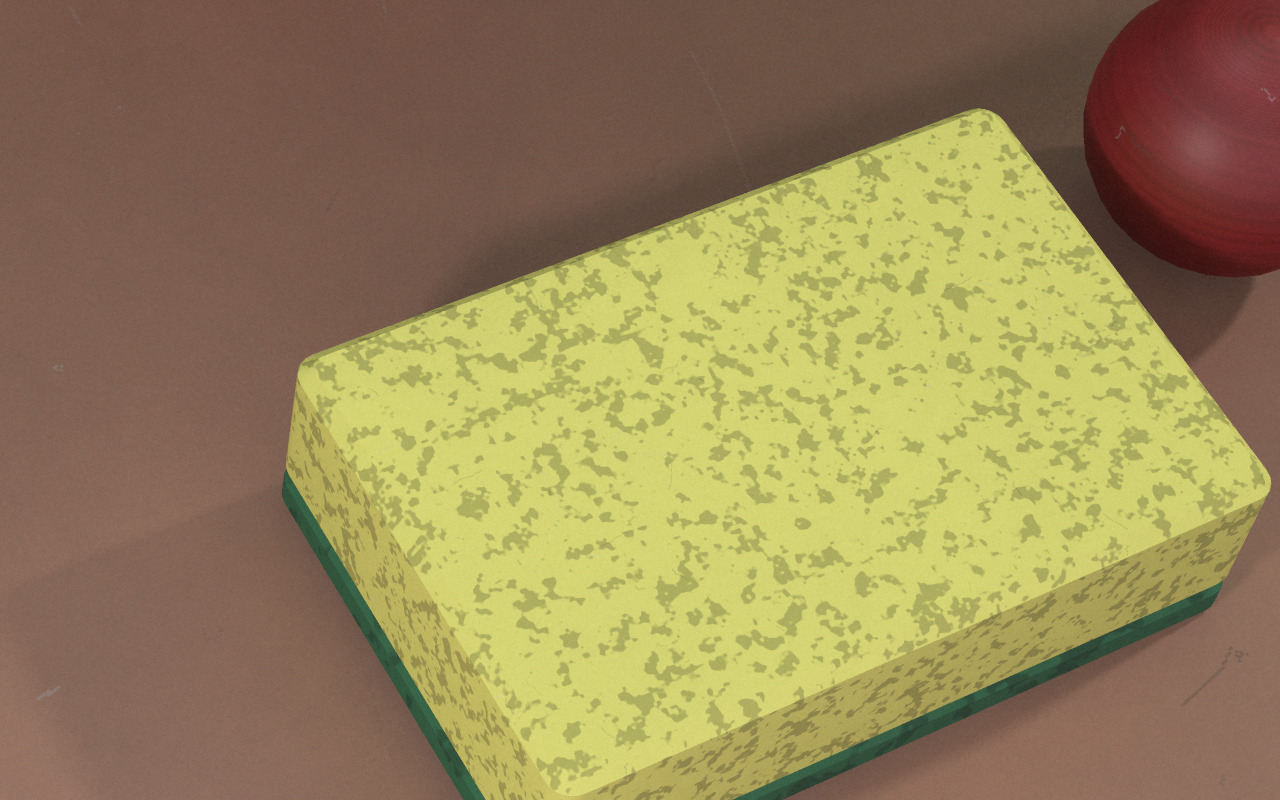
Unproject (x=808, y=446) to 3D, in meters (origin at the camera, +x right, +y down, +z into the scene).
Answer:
(0.022, 0.006, 0.508)

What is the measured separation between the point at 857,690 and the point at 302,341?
10.0cm

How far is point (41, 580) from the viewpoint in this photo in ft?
1.689

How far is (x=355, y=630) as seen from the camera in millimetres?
517

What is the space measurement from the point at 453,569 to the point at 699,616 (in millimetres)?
31

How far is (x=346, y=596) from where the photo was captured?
517mm

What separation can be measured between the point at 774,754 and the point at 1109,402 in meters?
0.067

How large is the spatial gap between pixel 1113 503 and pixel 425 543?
0.298 feet

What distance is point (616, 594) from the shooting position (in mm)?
490

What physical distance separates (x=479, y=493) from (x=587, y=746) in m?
0.039

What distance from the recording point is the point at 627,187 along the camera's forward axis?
1.863ft

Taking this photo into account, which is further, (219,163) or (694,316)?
(219,163)

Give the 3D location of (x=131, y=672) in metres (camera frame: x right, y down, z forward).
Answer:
(-0.066, 0.035, 0.509)

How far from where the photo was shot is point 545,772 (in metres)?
0.475

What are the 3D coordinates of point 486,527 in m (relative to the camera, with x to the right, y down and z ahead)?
(-0.019, 0.016, 0.493)

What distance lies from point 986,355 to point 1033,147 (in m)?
0.072

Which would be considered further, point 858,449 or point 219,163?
point 219,163

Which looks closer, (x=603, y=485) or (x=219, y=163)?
(x=603, y=485)

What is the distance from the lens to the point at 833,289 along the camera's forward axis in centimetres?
52.3

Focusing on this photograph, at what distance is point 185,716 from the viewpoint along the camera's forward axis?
0.506 metres

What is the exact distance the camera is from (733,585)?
0.493 meters
